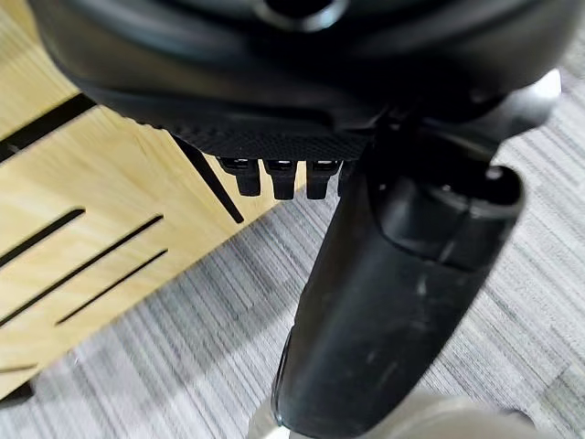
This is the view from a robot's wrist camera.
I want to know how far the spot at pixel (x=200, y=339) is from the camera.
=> Depth: 57.3 centimetres.
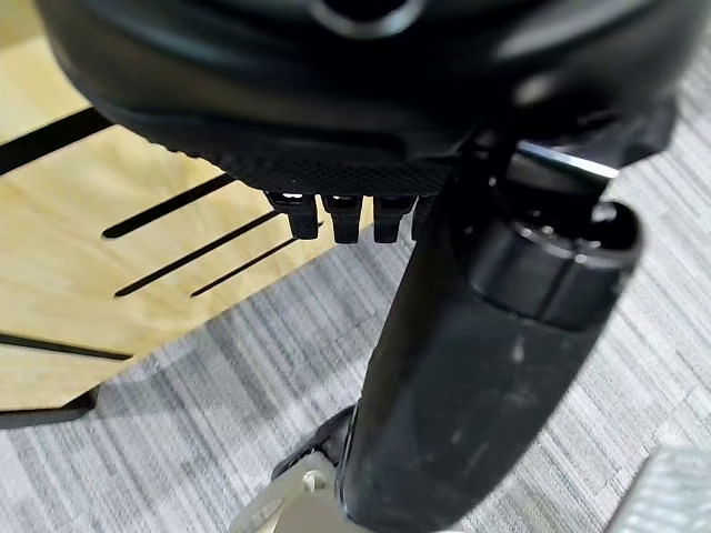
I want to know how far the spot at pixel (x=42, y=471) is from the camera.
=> Depth: 49.9 centimetres.
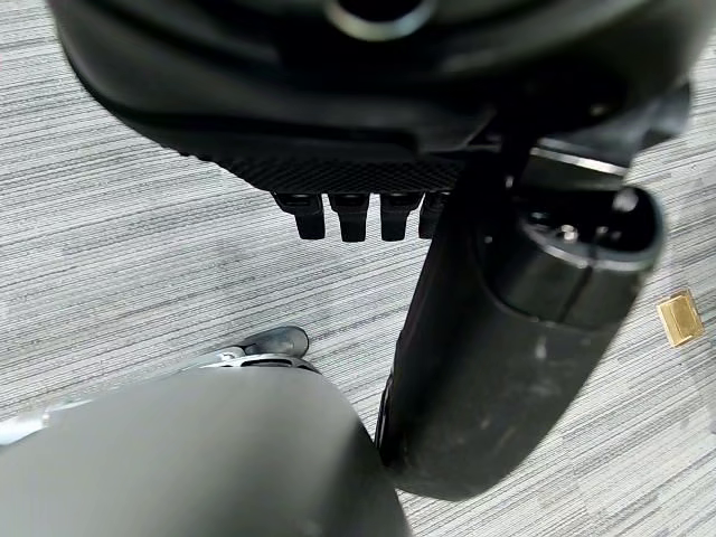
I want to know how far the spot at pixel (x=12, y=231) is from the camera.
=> Depth: 50.4 centimetres.
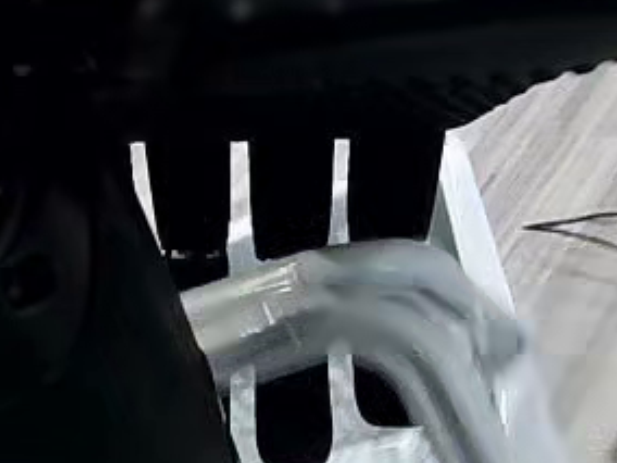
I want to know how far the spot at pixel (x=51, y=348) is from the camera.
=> Depth: 6.3 centimetres.
